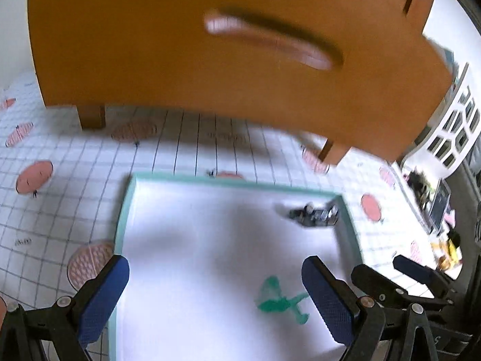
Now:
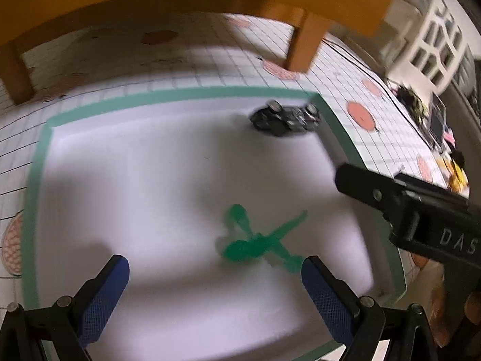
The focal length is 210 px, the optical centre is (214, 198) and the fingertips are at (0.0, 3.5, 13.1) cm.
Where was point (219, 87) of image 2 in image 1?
[270, 183]
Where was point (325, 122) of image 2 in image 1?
[342, 220]
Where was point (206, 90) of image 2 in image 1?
[261, 185]
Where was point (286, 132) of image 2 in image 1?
[313, 225]
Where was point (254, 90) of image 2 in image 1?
[296, 190]
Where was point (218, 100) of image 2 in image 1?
[270, 192]
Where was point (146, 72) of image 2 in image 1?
[213, 144]
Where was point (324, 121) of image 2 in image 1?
[340, 220]
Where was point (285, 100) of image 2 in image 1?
[317, 203]
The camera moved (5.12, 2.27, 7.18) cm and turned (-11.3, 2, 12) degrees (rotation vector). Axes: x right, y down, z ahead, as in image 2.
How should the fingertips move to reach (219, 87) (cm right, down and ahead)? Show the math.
Same point in image 1: (270, 183)
Lens distortion: too large to triangulate
Depth ≈ 17.9 cm
Right of the camera ≈ 0.4 cm
Down from the camera ≈ -10.5 cm
From the fingertips = (right, down, depth) - fingertips = (0.4, -10.5, 17.9) - (0.0, 3.5, 13.1) = (0.4, -14.0, 4.8) cm
Is that point where the fingertips would close? no
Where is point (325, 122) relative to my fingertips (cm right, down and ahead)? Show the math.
Same point in image 1: (342, 220)
Lens distortion: too large to triangulate
Depth ≈ 20.1 cm
Right of the camera ≈ 12.5 cm
Down from the camera ≈ -8.6 cm
From the fingertips = (right, down, depth) - fingertips = (12.5, -8.6, 20.1) - (0.0, 3.5, 13.1) = (12.5, -12.1, 7.0) cm
Is that point where the fingertips would close? no
